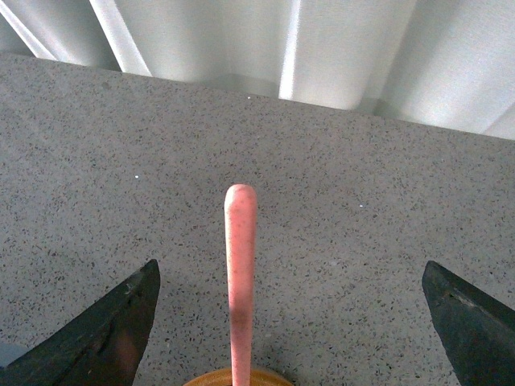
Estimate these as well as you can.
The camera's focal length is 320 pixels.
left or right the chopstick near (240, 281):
left
